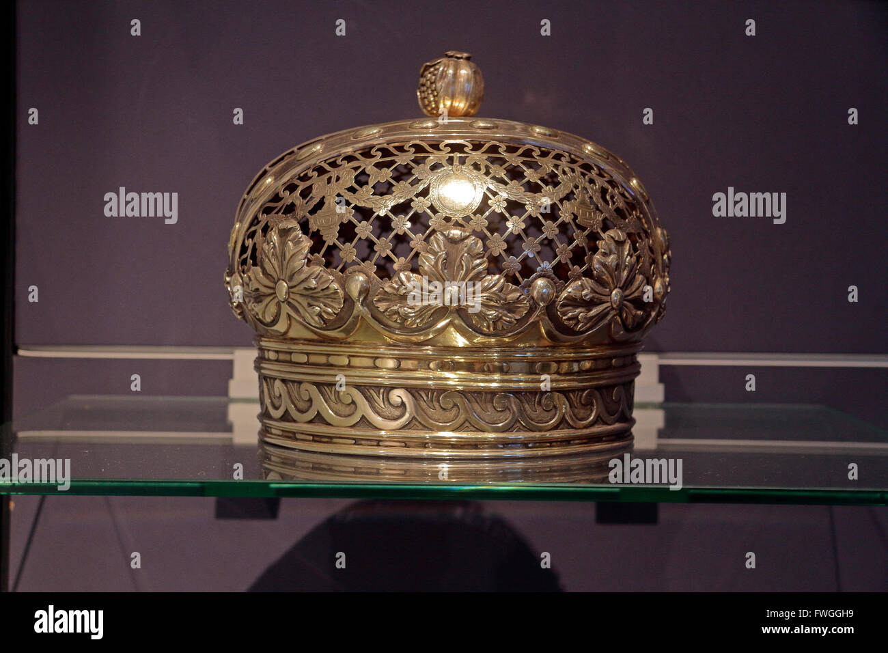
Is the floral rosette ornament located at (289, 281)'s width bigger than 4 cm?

yes

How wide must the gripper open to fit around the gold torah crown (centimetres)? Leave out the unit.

21.6

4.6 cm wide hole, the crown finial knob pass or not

yes

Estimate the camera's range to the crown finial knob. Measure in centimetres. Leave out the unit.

66.2

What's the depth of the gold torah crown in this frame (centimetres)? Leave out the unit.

59.4

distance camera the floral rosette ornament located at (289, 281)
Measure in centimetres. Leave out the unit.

61.6

